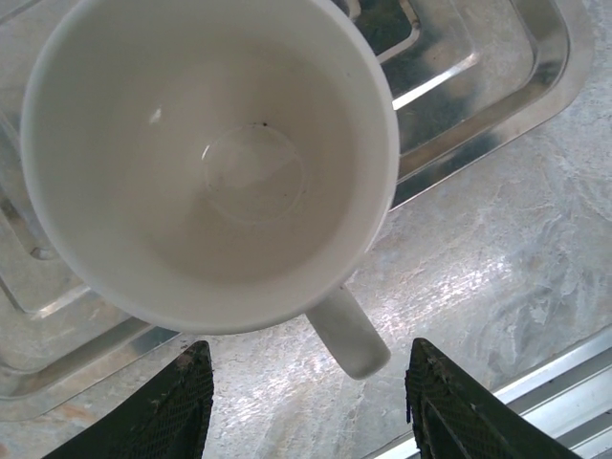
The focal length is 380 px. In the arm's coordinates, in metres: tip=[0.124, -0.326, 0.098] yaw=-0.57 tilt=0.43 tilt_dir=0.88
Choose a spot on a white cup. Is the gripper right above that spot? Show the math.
White cup: at (205, 159)
Spot straight below the gripper: (299, 289)
Offset right in the image ≈ -0.041 m
Offset up in the image ≈ 0.062 m
Image right, in the arm's axes = (cos(yaw), sin(yaw)) = (cos(-0.57), sin(-0.57)) = (0.842, -0.540)
Image up, in the arm's axes = (-sin(yaw), cos(yaw)) = (0.540, 0.842)
Move = offset right × image right + offset up × image up = -0.041 × (0.842, -0.540) + 0.062 × (0.540, 0.842) = (-0.001, 0.074) m
New position = tip + move = (0.124, -0.326) + (-0.001, 0.074) = (0.123, -0.252) m
Length of the move = √((-0.001)² + 0.074²) = 0.074 m
Lined up (within 0.02 m)? 0.074 ≥ 0.02, so no
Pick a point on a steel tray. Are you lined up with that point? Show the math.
Steel tray: at (497, 86)
Spot straight below the gripper: (299, 289)
Offset right in the image ≈ 0.098 m
Offset up in the image ≈ 0.099 m
Image right, in the arm's axes = (cos(yaw), sin(yaw)) = (cos(-0.57), sin(-0.57)) = (0.842, -0.540)
Image up, in the arm's axes = (-sin(yaw), cos(yaw)) = (0.540, 0.842)
Move = offset right × image right + offset up × image up = 0.098 × (0.842, -0.540) + 0.099 × (0.540, 0.842) = (0.136, 0.030) m
New position = tip + move = (0.124, -0.326) + (0.136, 0.030) = (0.260, -0.296) m
Length of the move = √(0.136² + 0.030²) = 0.139 m
Lined up (within 0.02 m)? 0.139 ≥ 0.02, so no
